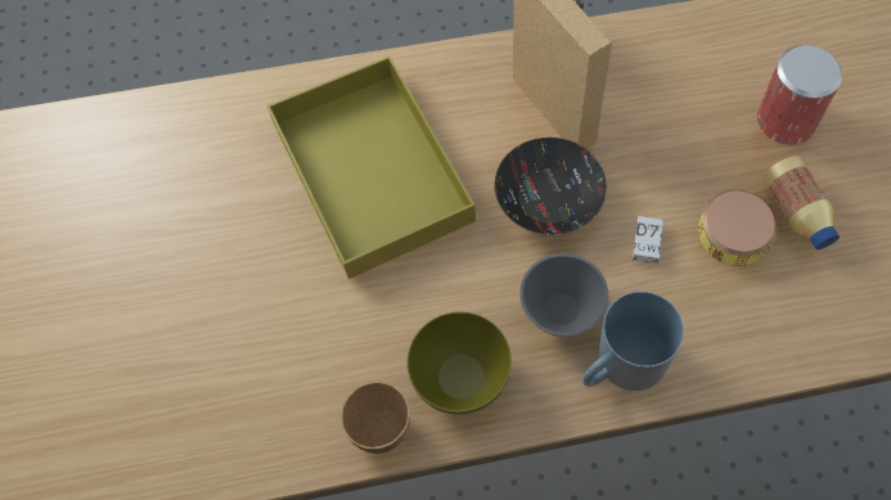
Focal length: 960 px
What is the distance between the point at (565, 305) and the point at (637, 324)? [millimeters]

roughly 82 mm

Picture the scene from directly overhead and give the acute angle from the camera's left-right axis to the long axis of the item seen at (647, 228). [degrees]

roughly 78 deg

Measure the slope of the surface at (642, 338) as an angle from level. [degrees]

roughly 0 deg

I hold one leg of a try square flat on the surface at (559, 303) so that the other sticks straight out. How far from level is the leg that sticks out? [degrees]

roughly 90 deg

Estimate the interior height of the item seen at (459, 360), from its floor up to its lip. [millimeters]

roughly 53 mm

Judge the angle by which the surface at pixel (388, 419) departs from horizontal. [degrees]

roughly 1 deg

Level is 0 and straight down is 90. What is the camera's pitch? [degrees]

roughly 64 deg

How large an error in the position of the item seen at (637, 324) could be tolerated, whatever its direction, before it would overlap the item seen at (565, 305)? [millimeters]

roughly 7 mm

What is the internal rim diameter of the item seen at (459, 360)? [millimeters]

roughly 105 mm

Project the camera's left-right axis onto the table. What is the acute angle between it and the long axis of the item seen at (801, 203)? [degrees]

roughly 70 deg

